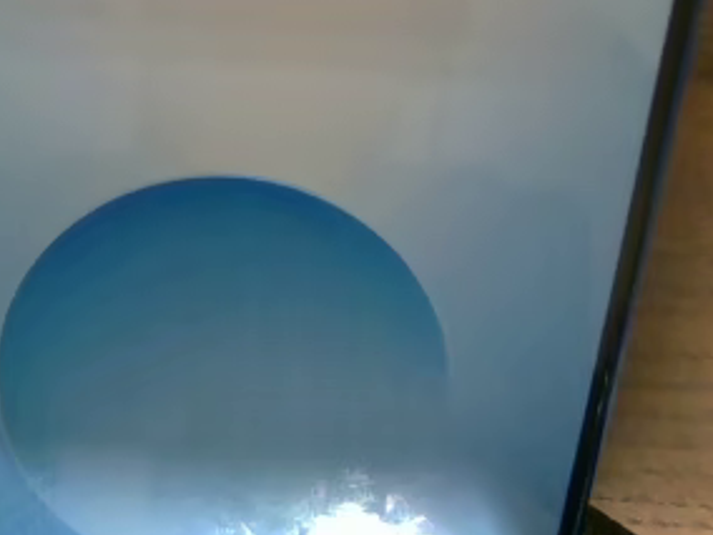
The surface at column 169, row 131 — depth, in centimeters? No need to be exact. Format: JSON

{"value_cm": 7}

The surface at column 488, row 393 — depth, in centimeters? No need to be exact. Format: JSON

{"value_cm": 8}

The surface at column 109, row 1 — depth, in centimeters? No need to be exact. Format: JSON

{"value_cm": 6}

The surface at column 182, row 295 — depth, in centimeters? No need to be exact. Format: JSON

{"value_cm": 7}

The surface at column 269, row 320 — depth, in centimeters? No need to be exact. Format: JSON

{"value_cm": 8}

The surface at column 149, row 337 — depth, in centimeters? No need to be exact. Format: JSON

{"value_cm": 8}

